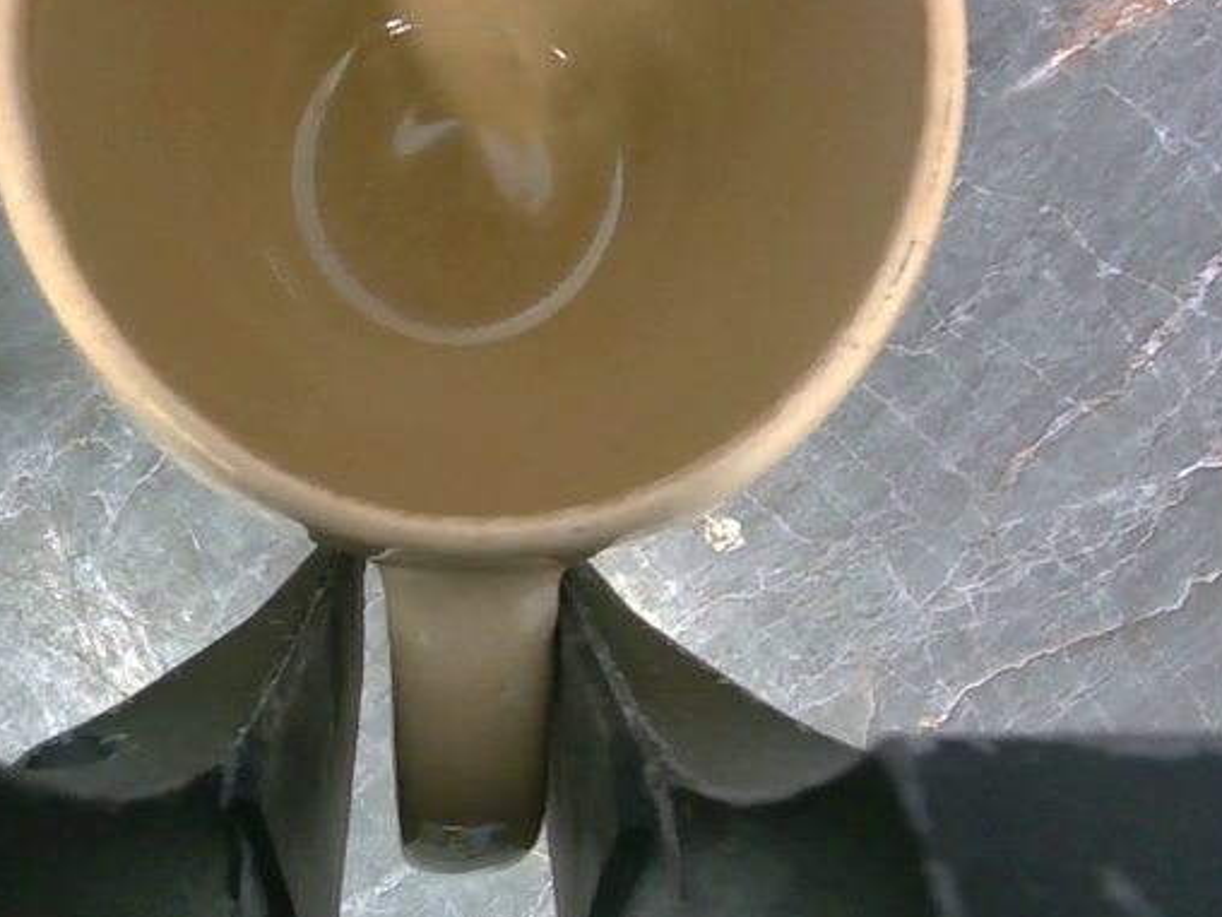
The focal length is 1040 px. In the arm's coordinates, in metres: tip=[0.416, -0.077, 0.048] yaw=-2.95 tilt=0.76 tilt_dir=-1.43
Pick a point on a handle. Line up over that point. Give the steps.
Handle: at (472, 614)
Spot straight below the gripper: (445, 553)
Offset right in the picture ≈ 0.002 m
Offset up in the picture ≈ 0.003 m
Picture right, in the arm's axes = (cos(yaw), sin(yaw)) = (cos(-2.95), sin(-2.95)) = (-0.982, -0.190)
Picture up, in the arm's axes = (-sin(yaw), cos(yaw)) = (0.190, -0.982)
Move = offset right × picture right + offset up × picture up = 0.002 × (-0.982, -0.190) + 0.003 × (0.190, -0.982) = (-0.001, -0.003) m
New position = tip + move = (0.416, -0.077) + (-0.001, -0.003) = (0.415, -0.080) m
Length of the move = √((-0.001)² + (-0.003)²) = 0.003 m
Lined up to begin with (within 0.02 m)? 0.003 < 0.02, so yes
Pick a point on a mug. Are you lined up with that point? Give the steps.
Mug: at (472, 133)
Spot straight below the gripper: (445, 553)
Offset right in the picture ≈ 0.006 m
Offset up in the picture ≈ 0.062 m
Picture right, in the arm's axes = (cos(yaw), sin(yaw)) = (cos(-2.95), sin(-2.95)) = (-0.982, -0.190)
Picture up, in the arm's axes = (-sin(yaw), cos(yaw)) = (0.190, -0.982)
Move = offset right × picture right + offset up × picture up = 0.006 × (-0.982, -0.190) + 0.062 × (0.190, -0.982) = (0.006, -0.062) m
New position = tip + move = (0.416, -0.077) + (0.006, -0.062) = (0.422, -0.139) m
Length of the move = √(0.006² + (-0.062)²) = 0.062 m
Lined up (within 0.02 m)? 0.062 ≥ 0.02, so no
